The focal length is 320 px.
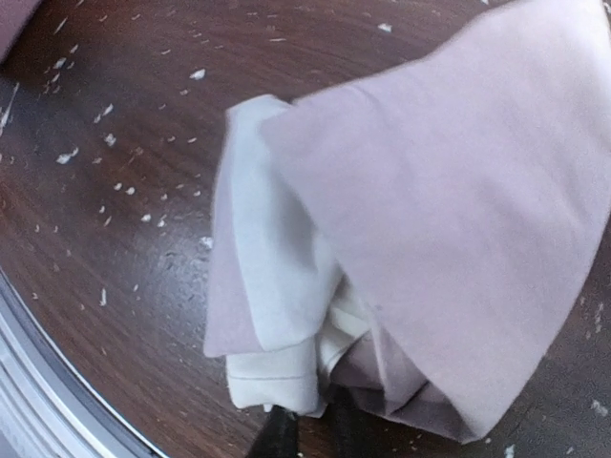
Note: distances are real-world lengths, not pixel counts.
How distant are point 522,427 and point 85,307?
0.189 metres

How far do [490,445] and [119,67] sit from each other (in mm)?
223

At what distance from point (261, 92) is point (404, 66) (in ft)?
0.166

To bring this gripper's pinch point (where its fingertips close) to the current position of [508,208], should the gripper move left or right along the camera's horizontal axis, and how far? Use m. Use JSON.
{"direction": "right", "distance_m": 0.057}

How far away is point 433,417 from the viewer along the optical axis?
86 millimetres

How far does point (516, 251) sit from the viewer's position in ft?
0.272

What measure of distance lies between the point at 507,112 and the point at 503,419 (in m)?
0.105

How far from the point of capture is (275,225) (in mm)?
76

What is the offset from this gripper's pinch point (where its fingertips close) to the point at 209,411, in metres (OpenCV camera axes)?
(-0.041, 0.017, 0.017)

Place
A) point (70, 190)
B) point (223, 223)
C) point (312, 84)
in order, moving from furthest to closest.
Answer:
point (70, 190), point (312, 84), point (223, 223)

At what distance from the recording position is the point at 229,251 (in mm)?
77

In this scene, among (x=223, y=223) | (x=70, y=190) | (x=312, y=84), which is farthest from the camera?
(x=70, y=190)

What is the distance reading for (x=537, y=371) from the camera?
8.5cm

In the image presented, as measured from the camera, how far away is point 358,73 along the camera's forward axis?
0.330 feet

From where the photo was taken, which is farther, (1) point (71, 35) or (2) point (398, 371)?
(1) point (71, 35)

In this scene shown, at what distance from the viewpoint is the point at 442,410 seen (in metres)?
0.085

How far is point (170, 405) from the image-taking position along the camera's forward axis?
0.112 m

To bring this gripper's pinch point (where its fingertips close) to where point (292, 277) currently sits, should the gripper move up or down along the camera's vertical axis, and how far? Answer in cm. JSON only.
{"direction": "up", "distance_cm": 4.3}

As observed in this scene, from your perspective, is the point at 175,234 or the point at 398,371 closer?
the point at 398,371

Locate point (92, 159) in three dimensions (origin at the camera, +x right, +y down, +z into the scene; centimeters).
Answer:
(-10.0, -3.1, 12.4)

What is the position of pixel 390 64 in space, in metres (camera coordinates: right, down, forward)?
(0.027, -0.055, 0.098)

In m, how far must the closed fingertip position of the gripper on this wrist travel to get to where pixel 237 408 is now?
0.035

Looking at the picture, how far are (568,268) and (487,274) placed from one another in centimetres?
3.3

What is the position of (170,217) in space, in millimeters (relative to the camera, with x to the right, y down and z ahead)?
(-52, -4, 113)

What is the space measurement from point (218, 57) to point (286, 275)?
91 millimetres

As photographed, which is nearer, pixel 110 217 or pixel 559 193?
pixel 559 193

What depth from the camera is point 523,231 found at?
0.272ft
